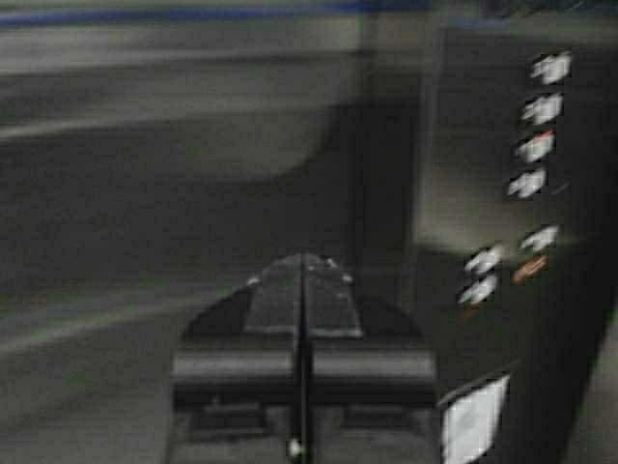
Input: Guess how far point (453,46) is from the lens. Answer in meters. Format: JSON
Output: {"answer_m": 0.49}
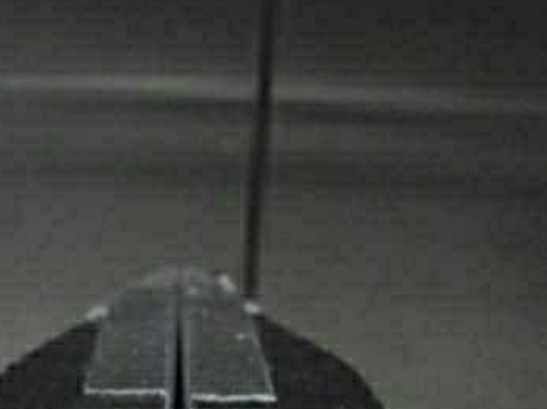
Input: Guess how far point (232,251) is from the lens. Answer in meters. Format: JSON
Output: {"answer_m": 0.96}
